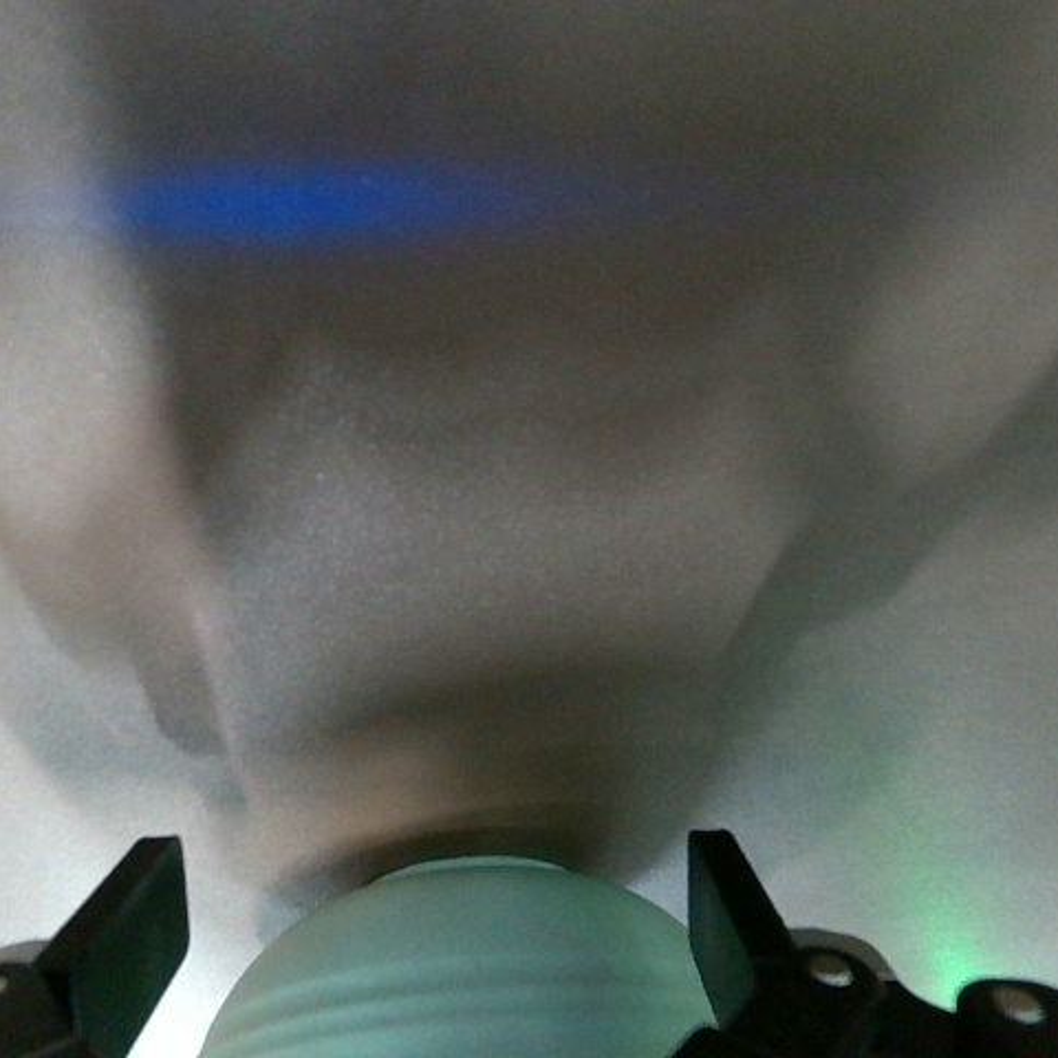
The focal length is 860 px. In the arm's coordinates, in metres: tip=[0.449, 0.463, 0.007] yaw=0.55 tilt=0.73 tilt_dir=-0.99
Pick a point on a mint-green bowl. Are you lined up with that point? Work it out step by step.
Mint-green bowl: at (479, 957)
Going straight down, the gripper lands at: (440, 842)
Error right in the picture: about 0.008 m
Error up in the picture: about 0.014 m (measured in the arm's xy plane; from this camera angle, the point appears below the landing spot)
Picture right, in the arm's axes = (cos(yaw), sin(yaw)) = (cos(0.55), sin(0.55)) = (0.853, 0.523)
Picture up, in the arm's axes = (-sin(yaw), cos(yaw)) = (-0.523, 0.853)
Move = error right * picture right + error up * picture up = 0.008 * (0.853, 0.523) + 0.014 * (-0.523, 0.853) = (0.000, 0.016) m
Target = tip + move = (0.449, 0.463) + (0.000, 0.016) = (0.449, 0.479) m
Distance to move = sqrt(0.000^2 + 0.016^2) = 0.016 m
Lined up (within 0.02 m)? 0.016 < 0.02, so yes
